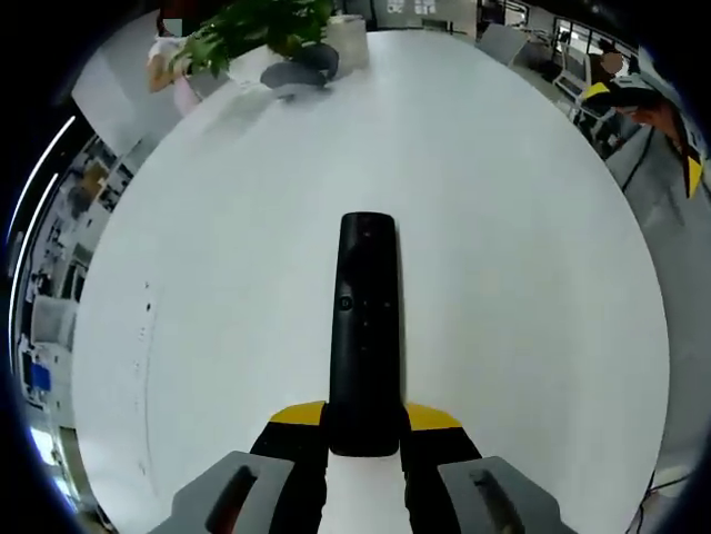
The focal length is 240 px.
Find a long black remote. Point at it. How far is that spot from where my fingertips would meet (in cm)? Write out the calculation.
Where the fingertips would meet: at (363, 376), depth: about 12.4 cm
Long black remote: at (363, 412), depth: about 10.2 cm
Forward = object depth - fingertip depth = 10.2 - 12.4 = -2.2 cm
Right of the fingertips: about 0.1 cm
Down from the fingertips: about 1.0 cm
Straight-line distance = sqrt(forward^2 + right^2 + down^2) = sqrt((-2.2)^2 + 0.1^2 + 1.0^2) = 2.4 cm
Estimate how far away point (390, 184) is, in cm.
18.4
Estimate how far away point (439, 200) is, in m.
0.17
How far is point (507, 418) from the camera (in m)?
0.11
